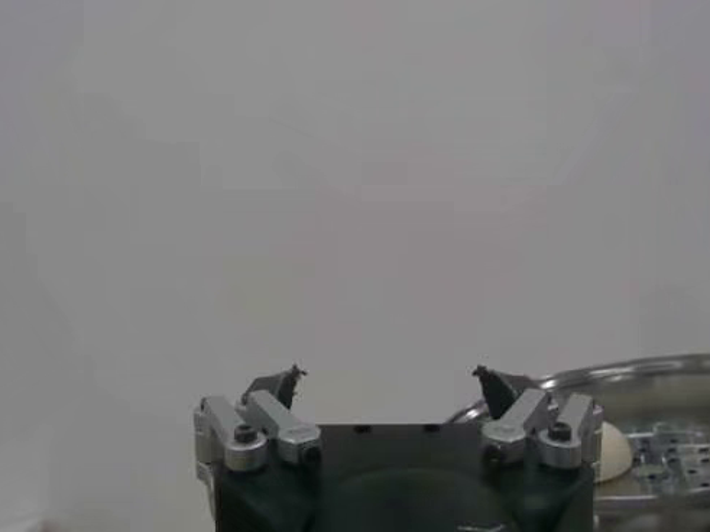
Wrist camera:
What depth would a depth sensor at the camera report for point <431, 279> (cm)? A rough figure will do.
Maybe 69cm.
What depth would a depth sensor at the camera report for point <214, 74> (cm)? A rough figure will do.
Maybe 69cm.
What depth would a depth sensor at the camera report for point <366, 357> (cm)? A rough figure will do.
Maybe 70cm.
